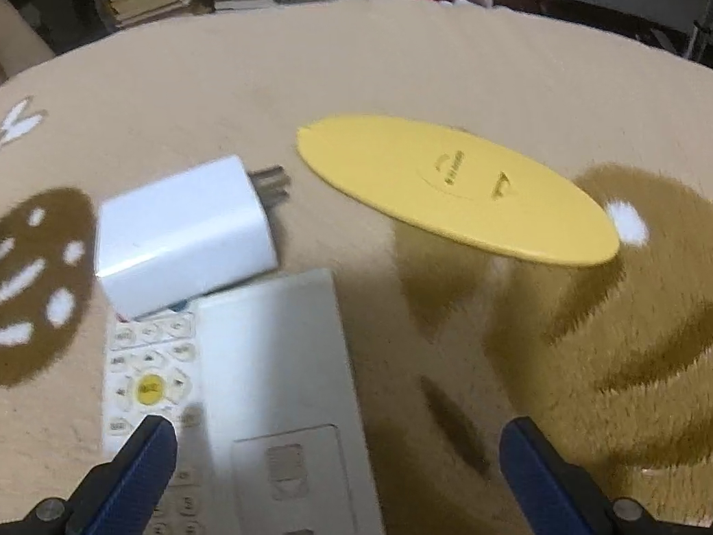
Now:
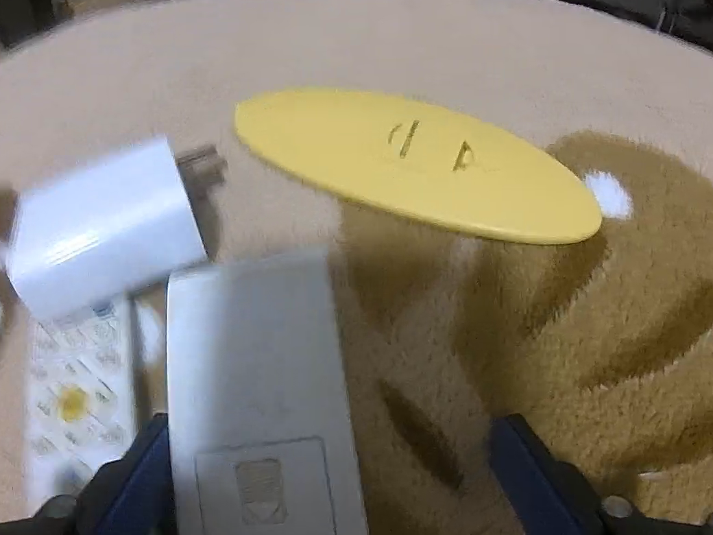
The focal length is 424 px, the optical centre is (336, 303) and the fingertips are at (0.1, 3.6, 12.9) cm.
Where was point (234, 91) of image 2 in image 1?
[294, 113]
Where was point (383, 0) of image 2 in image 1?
[431, 27]
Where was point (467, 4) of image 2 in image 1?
[507, 32]
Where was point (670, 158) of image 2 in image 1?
[686, 190]
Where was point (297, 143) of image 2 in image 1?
[355, 166]
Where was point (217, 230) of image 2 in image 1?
[283, 241]
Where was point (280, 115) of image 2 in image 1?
[339, 140]
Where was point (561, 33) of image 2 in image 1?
[592, 64]
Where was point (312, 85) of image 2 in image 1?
[367, 111]
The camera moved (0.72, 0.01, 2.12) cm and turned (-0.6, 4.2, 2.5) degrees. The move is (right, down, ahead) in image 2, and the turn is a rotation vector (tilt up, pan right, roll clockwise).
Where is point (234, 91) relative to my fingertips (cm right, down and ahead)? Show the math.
In image 1: (294, 113)
Lens distortion: too large to triangulate
Depth by eye: about 17.1 cm
Right of the camera: about -4.7 cm
Down from the camera: about -9.6 cm
From the fingertips = (right, down, depth) - fingertips = (-4.7, -9.6, 17.1) - (0.1, 3.6, 12.9) = (-4.8, -13.2, 4.2) cm
Would the fingertips close on that exact spot? no
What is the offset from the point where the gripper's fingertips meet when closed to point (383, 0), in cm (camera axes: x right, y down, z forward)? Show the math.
In image 1: (431, 27)
Lens distortion: too large to triangulate
Depth by eye: about 20.2 cm
Right of the camera: about 2.7 cm
Down from the camera: about -17.8 cm
From the fingertips = (right, down, depth) - fingertips = (2.7, -17.8, 20.2) - (0.1, 3.6, 12.9) = (2.6, -21.4, 7.3) cm
Would the fingertips close on that exact spot? no
